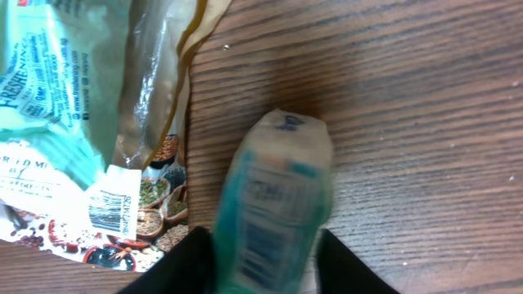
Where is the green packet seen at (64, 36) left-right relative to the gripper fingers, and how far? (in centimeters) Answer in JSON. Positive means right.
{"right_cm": -4.6}

